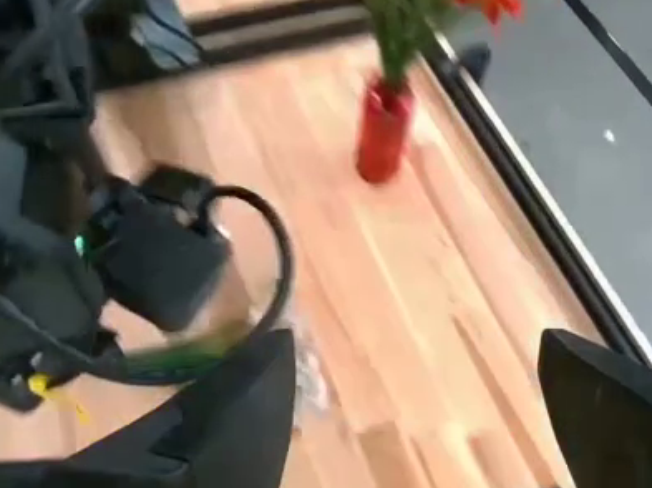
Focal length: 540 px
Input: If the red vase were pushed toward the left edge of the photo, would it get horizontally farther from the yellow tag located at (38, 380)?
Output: no
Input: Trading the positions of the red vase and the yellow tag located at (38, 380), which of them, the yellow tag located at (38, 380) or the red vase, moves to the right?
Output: the yellow tag
